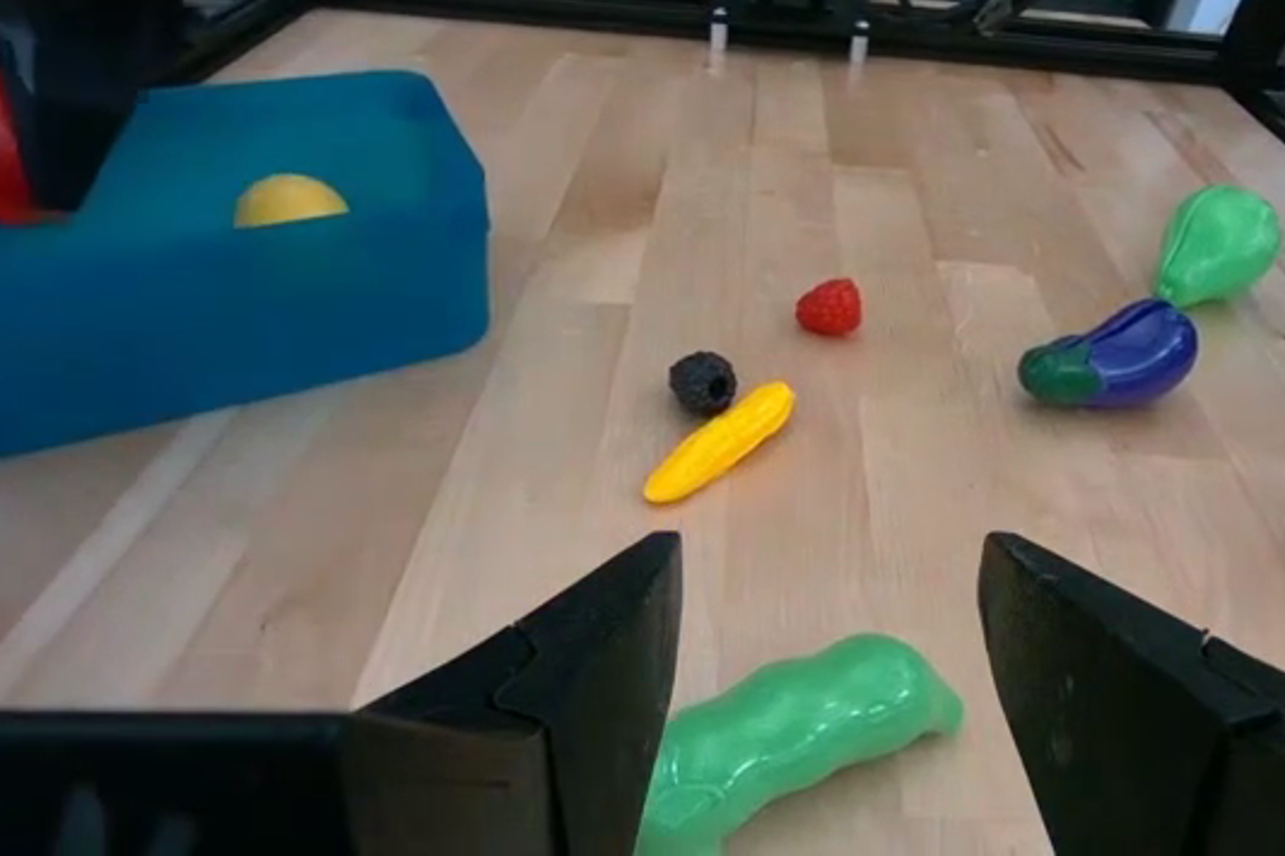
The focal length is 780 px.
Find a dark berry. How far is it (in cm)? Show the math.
Pixel: (702, 382)
Opposite edges: (673, 396), (733, 372)
Span in pixels = sqrt((733 - 673)^2 + (396 - 372)^2) = 65 px
Actual span ≈ 2.3 cm
Depth = focal length * actual span / span in pixels = 780 * 2.3 / 65 = 27.6 cm
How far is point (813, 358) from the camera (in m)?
0.315
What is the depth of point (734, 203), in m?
0.405
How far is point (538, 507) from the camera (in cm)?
24.7
